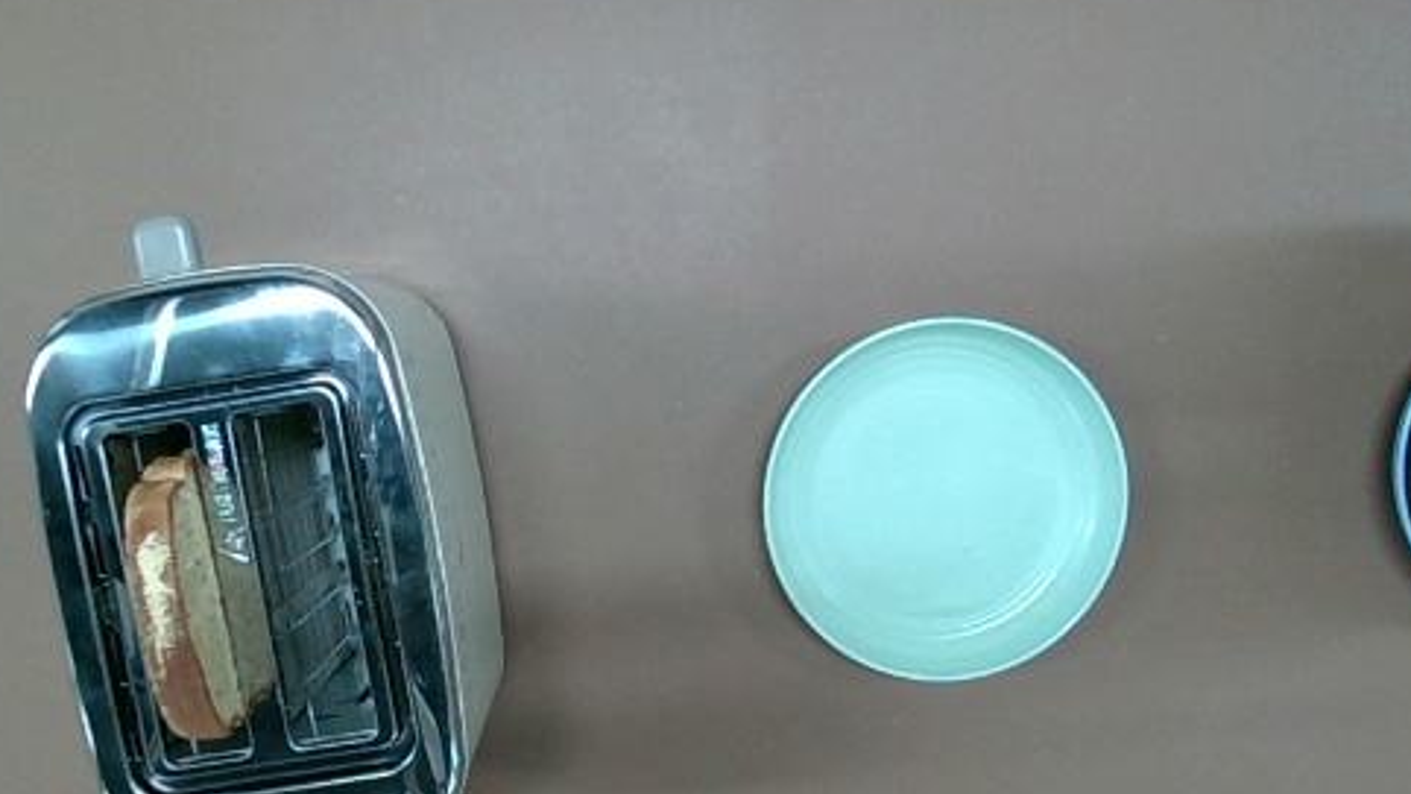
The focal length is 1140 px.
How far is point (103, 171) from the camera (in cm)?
61.3
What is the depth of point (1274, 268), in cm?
62.0
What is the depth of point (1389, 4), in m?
0.606
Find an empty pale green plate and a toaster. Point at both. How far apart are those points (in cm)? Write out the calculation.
Empty pale green plate: pixel (947, 493), depth ≈ 62.6 cm
Toaster: pixel (262, 572), depth ≈ 45.9 cm
Difference in the image plane ≈ 32.6 cm
Depth difference = 62.6 − 45.9 = 16.7 cm
Distance = √(difference in the image plane² + depth difference²) = √(32.6² + 16.7²) = 36.6 cm
